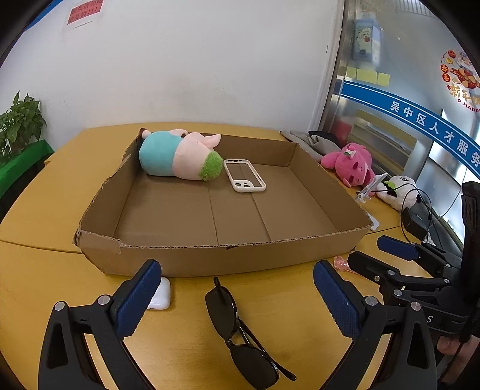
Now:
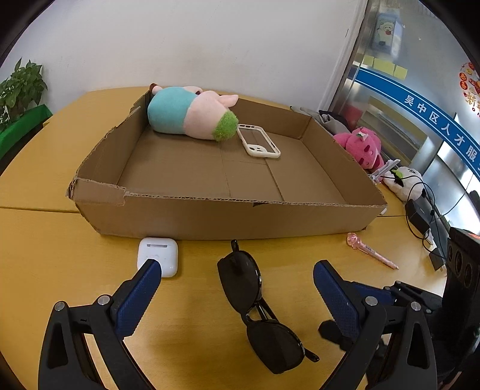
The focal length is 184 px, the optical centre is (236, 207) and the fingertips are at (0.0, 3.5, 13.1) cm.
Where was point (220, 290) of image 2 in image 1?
[208, 319]
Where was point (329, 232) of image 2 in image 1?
[314, 259]
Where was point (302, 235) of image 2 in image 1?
[287, 265]
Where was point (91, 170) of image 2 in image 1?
[92, 220]
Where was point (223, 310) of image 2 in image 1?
[211, 335]
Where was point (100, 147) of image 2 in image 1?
[98, 198]
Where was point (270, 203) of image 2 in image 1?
[243, 246]
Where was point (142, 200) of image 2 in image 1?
[135, 250]
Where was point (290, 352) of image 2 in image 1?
[269, 372]
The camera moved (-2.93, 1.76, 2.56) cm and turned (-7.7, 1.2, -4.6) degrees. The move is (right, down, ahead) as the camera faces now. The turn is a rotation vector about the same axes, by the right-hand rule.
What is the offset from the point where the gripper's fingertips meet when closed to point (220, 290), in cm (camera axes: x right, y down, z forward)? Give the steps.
In image 1: (208, 319)
Lens distortion: too large to triangulate
Depth by eye ≈ 17.5 cm
Right of the camera ≈ -1.6 cm
Down from the camera ≈ 8.6 cm
From the fingertips = (right, down, depth) − fingertips = (-1.6, 8.6, 17.5) − (0.0, 3.5, 13.1) = (-1.6, 5.1, 4.4) cm
Between the fingers? no
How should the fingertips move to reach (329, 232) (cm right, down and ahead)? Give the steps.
In image 1: (314, 259)
Lens distortion: too large to triangulate
Depth by eye ≈ 25.7 cm
Right of the camera ≈ 14.3 cm
Down from the camera ≈ 4.0 cm
From the fingertips = (right, down, depth) − fingertips = (14.3, 4.0, 25.7) − (0.0, 3.5, 13.1) = (14.3, 0.5, 12.6) cm
Between the fingers? no
